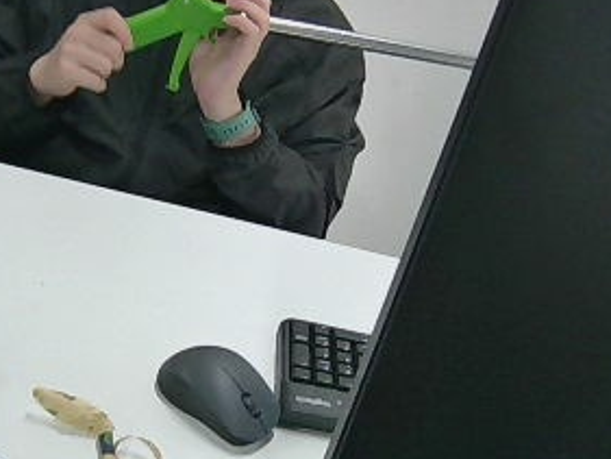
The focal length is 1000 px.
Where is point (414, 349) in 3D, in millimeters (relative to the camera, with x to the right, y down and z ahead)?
(48, 53, 449)

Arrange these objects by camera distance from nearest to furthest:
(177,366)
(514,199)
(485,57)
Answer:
(485,57)
(514,199)
(177,366)

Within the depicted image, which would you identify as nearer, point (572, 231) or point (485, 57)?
point (485, 57)

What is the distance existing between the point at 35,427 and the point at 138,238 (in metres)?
0.31

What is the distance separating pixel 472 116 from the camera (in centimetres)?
38.9

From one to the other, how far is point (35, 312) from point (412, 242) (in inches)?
19.95

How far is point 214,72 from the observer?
43.43 inches

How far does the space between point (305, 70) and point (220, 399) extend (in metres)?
0.60

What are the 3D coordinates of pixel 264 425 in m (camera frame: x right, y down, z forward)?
(-0.032, 0.150, 0.761)

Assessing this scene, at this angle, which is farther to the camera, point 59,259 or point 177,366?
point 59,259

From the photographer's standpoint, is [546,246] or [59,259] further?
[59,259]

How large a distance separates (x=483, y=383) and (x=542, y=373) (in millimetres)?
27

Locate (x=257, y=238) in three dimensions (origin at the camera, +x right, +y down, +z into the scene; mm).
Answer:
(-51, 9, 1061)

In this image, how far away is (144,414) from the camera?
761mm

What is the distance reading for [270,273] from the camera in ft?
3.29

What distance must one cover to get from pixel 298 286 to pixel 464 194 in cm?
59.3

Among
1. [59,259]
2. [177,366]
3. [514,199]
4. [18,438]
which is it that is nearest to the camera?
[514,199]

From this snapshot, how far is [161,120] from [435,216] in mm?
862

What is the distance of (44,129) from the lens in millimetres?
1203

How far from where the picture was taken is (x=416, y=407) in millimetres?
467

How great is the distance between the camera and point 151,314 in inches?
34.80

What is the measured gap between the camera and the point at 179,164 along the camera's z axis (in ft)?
4.03

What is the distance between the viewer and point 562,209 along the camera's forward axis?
0.42 m
